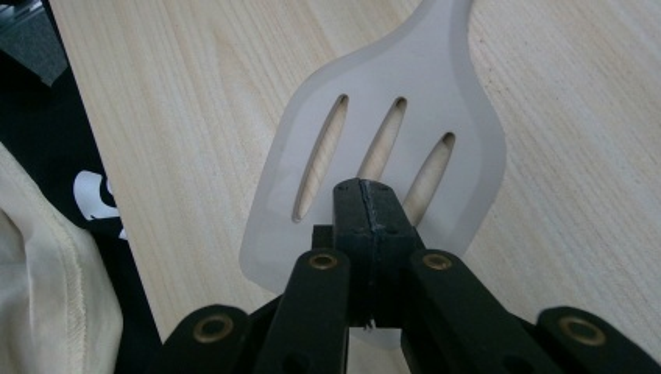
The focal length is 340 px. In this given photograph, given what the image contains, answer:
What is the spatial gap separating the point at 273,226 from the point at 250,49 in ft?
0.234

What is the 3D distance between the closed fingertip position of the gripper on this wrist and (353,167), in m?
0.015

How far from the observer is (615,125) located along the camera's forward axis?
4.14 inches

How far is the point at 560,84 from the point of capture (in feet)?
0.361

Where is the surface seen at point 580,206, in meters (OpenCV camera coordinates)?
(0.077, 0.006, 0.103)

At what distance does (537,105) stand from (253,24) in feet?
0.357

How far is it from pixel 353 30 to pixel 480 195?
7.6cm

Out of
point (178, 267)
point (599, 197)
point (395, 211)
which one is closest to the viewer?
point (395, 211)

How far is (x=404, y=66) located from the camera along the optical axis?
121 millimetres

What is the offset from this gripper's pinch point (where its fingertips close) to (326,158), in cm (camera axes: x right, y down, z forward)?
(-1.0, -1.7, 1.0)

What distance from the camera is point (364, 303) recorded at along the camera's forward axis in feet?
0.247

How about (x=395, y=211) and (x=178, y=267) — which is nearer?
(x=395, y=211)

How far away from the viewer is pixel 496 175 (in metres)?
0.109

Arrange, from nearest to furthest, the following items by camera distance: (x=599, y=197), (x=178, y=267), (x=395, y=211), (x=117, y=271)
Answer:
1. (x=395, y=211)
2. (x=599, y=197)
3. (x=178, y=267)
4. (x=117, y=271)

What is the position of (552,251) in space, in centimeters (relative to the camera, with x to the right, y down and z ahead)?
(6.8, 2.0, 10.2)

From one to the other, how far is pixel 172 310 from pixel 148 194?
0.149 ft

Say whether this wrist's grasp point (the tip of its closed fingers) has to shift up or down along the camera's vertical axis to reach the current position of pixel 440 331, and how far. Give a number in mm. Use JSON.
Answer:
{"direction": "down", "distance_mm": 17}

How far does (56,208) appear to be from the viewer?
0.578 ft

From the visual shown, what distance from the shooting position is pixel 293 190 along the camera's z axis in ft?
0.400

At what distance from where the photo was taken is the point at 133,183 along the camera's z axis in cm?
13.4

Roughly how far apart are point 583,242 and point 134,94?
0.566 ft

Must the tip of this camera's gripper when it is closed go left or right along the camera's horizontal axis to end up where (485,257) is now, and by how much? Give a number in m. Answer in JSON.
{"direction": "right", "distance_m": 0.040}

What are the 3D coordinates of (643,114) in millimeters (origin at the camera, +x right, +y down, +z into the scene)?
(97, -22, 104)

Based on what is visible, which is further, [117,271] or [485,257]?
[117,271]

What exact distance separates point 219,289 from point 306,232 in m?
0.037

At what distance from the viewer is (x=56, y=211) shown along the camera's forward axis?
17.6 centimetres

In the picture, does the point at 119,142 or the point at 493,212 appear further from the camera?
the point at 119,142
